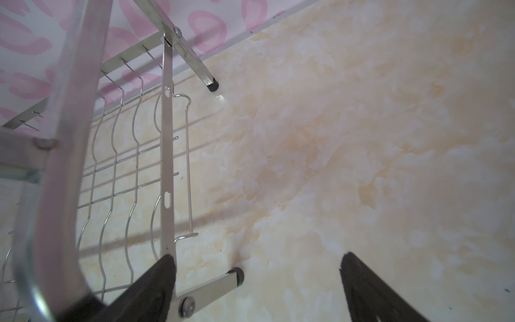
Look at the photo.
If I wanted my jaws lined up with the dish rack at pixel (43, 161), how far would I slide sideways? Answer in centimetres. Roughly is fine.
8 cm to the left
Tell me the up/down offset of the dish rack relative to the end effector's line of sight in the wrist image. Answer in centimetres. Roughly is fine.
6 cm up
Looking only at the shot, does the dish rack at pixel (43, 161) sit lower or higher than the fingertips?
higher
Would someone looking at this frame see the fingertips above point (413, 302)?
yes
